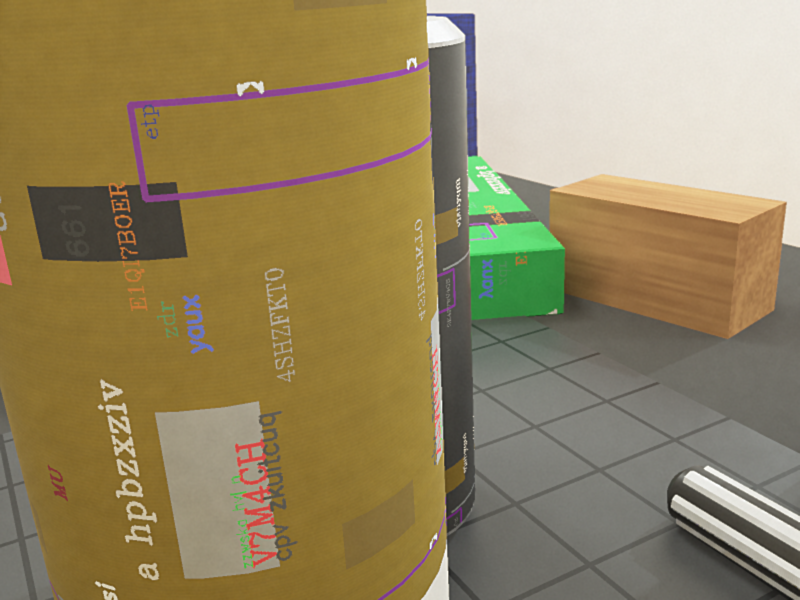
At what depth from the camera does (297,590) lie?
126mm

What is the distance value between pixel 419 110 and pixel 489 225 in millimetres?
277

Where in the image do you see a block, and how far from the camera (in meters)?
(670, 250), 0.346 meters

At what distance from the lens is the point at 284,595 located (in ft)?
0.41

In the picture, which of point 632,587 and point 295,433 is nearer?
point 295,433

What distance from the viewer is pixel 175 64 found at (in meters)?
0.10

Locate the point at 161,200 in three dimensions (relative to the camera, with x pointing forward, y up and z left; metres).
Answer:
(0.102, 0.012, 0.029)

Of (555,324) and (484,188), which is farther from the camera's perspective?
(484,188)

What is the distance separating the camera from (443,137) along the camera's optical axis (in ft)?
0.60

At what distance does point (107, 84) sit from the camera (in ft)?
0.32

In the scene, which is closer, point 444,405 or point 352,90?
point 352,90

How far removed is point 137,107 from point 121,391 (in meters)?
0.04

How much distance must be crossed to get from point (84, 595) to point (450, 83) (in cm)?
12.4

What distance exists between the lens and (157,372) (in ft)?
0.36

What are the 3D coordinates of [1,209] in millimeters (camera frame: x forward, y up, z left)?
(107, 12, 52)

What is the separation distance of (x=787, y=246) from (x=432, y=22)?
0.33 m

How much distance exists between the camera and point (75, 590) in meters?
0.13

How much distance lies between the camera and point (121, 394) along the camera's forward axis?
11.2 centimetres
